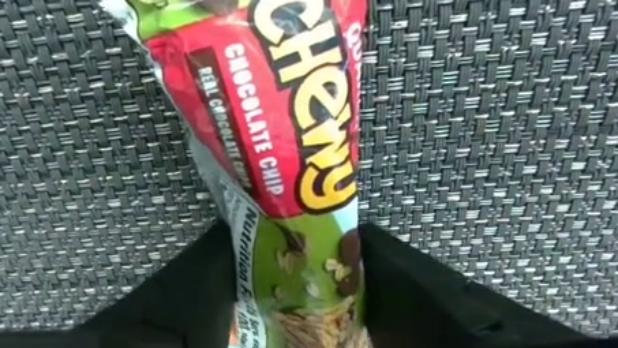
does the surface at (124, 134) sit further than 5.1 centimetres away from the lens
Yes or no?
yes
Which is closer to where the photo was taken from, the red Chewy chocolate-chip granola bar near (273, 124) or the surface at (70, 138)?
the red Chewy chocolate-chip granola bar near (273, 124)
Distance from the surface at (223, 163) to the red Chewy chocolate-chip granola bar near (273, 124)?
1.2 centimetres
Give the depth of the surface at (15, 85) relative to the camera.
10.6 centimetres
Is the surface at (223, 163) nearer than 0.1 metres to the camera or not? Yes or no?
yes
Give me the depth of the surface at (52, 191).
12.3 centimetres
